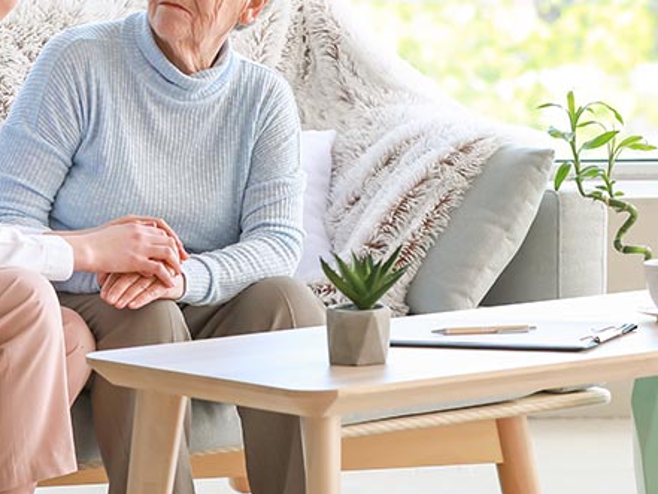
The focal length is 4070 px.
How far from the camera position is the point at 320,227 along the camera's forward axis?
6808 mm

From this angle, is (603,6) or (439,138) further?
(603,6)

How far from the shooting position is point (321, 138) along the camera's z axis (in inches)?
275

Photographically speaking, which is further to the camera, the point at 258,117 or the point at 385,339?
the point at 258,117

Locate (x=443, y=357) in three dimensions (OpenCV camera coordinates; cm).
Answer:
(12, 12, 443)

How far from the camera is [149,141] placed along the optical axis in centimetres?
602

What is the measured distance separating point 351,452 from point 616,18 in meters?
3.21

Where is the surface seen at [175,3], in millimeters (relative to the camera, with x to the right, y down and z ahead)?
(-227, -359, 5997)

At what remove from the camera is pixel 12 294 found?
522 cm

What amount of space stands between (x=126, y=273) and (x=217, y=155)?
540 mm

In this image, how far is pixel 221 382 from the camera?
4180mm

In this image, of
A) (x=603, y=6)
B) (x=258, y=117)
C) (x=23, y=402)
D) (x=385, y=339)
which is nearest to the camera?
(x=385, y=339)

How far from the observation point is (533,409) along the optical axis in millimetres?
5967

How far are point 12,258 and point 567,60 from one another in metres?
3.95

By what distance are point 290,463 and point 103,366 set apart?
3.75 ft

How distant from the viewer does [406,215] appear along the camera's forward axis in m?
6.42

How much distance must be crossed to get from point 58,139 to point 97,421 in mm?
683

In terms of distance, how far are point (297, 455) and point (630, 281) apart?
3047mm

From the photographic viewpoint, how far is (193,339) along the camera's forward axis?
5916mm

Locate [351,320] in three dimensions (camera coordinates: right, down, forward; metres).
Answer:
(0.02, 0.08, 4.30)

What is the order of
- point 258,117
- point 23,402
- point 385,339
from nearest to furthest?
point 385,339 < point 23,402 < point 258,117

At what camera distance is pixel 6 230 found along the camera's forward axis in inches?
211

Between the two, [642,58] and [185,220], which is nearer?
[185,220]
